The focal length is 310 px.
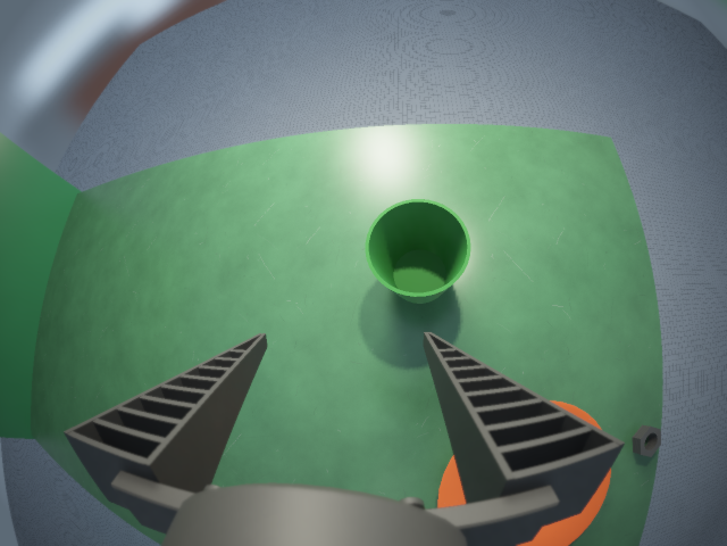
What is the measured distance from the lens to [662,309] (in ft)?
2.919

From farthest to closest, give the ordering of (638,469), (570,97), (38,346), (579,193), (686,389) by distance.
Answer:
(570,97), (686,389), (38,346), (579,193), (638,469)

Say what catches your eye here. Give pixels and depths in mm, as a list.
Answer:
- cup [418,249]: 331 mm
- nut [651,441]: 203 mm

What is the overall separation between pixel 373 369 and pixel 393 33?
2282 millimetres

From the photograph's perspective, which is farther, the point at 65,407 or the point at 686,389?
the point at 686,389

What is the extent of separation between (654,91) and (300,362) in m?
2.645

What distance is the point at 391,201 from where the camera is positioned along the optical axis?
361 mm

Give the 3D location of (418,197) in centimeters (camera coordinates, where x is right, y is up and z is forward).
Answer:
(6.5, 8.9, 35.6)

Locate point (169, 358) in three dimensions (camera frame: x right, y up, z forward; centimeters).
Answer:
(-25.9, -11.5, 35.3)

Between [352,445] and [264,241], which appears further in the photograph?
[264,241]

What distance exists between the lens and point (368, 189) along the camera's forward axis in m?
0.373

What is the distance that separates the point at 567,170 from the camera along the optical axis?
1.085ft

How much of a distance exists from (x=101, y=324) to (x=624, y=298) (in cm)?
76.1

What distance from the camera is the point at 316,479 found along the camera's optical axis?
275 mm

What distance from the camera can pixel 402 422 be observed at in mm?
281

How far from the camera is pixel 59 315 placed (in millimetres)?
442

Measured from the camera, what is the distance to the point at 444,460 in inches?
10.26

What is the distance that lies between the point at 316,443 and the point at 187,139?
215.5 cm
